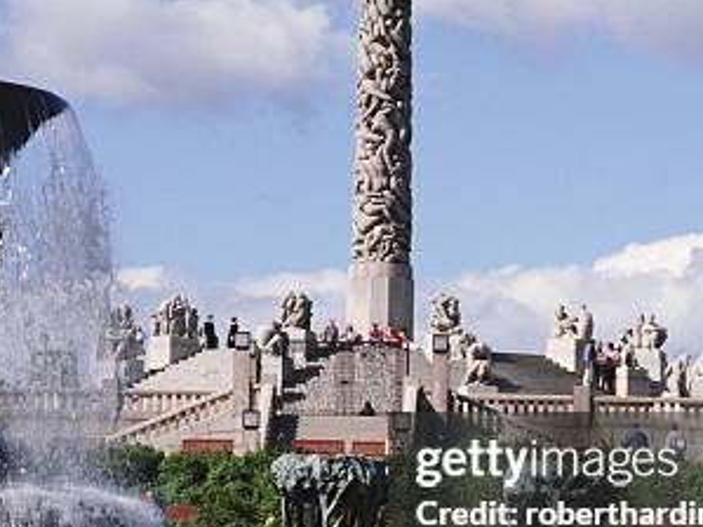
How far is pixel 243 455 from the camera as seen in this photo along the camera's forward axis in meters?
74.5

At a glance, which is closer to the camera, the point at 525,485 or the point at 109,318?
the point at 525,485

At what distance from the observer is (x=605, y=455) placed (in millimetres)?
58599

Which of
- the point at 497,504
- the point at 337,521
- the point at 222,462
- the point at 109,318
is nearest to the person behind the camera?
the point at 337,521

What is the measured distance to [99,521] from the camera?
97.5ft

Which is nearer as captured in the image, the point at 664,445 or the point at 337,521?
the point at 337,521

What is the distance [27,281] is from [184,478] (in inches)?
1531

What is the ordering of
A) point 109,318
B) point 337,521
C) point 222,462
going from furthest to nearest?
point 222,462
point 109,318
point 337,521

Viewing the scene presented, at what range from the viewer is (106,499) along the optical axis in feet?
99.2

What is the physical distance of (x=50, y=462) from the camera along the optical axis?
3386 cm

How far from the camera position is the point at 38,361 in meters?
34.0

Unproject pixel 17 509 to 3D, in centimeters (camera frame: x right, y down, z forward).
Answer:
(-296, 218, 2903)

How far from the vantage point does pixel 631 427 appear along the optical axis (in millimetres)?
79727

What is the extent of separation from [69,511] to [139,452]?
42994 mm

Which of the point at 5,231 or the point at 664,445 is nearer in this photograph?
the point at 5,231

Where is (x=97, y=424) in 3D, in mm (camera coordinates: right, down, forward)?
(-3030, 1922, 39089)

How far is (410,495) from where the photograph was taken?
63.5 m

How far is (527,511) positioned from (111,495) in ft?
14.9

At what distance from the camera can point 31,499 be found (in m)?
29.1

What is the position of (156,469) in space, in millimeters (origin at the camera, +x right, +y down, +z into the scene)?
(-4311, 4546, 72399)

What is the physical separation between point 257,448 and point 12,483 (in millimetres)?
46857

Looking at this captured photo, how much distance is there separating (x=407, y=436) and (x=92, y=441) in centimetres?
4204

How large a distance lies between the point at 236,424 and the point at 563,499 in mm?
50344
